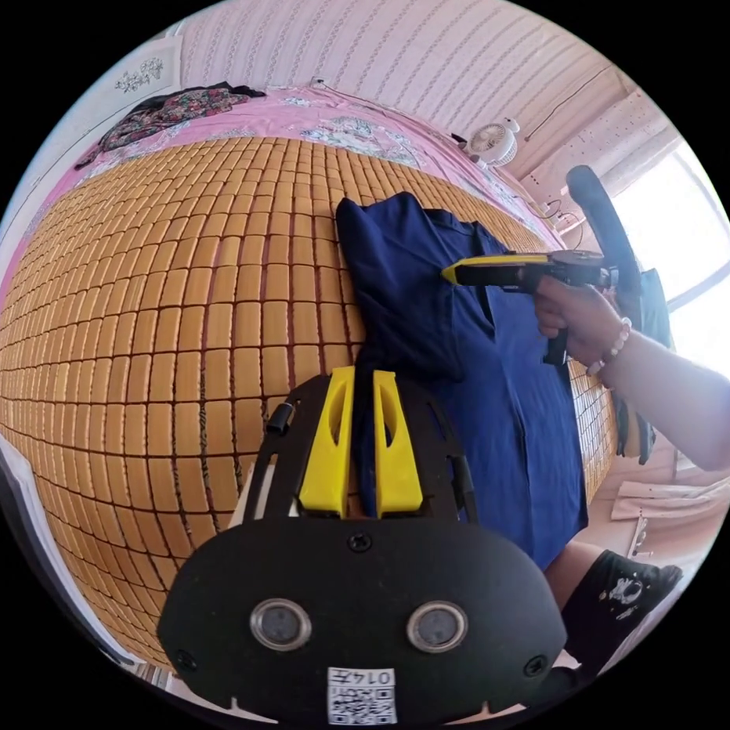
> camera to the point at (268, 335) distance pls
6.0 inches.
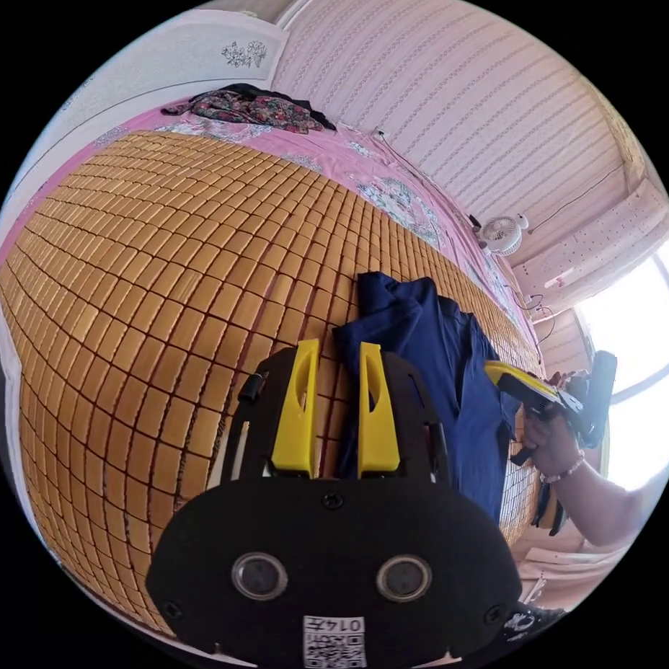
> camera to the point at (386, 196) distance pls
18.2 inches.
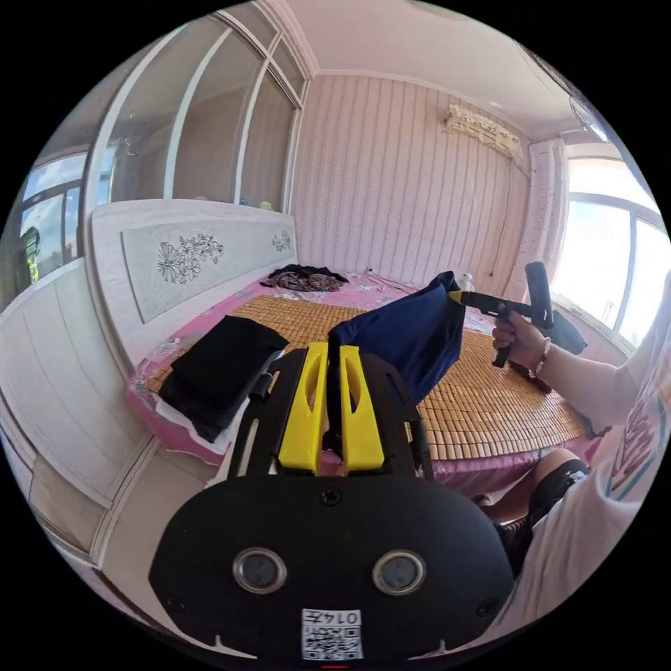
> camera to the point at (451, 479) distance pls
13.4 inches.
